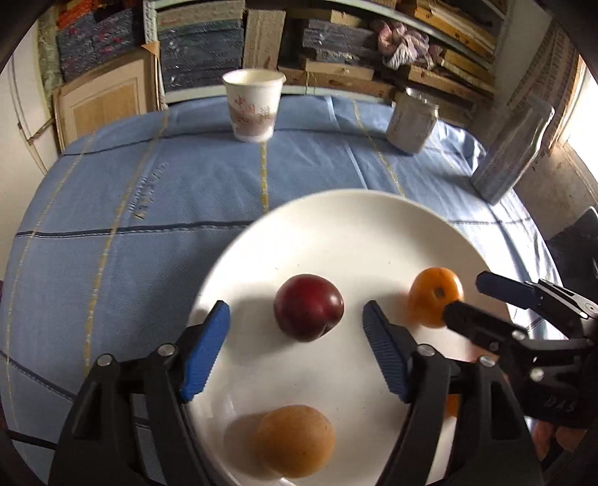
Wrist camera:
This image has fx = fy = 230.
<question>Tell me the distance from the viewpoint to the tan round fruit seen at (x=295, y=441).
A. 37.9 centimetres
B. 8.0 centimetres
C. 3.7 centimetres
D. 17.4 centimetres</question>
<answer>B</answer>
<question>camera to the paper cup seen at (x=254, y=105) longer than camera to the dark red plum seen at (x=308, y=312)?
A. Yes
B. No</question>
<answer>A</answer>
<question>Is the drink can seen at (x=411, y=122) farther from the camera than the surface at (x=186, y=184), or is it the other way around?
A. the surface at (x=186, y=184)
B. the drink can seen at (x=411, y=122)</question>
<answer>B</answer>
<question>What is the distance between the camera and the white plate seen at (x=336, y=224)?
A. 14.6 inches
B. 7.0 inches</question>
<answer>B</answer>
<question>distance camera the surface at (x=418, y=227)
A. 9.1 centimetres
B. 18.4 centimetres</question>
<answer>B</answer>
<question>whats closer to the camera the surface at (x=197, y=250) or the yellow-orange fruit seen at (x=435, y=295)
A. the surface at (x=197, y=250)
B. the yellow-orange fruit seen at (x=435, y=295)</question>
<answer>B</answer>
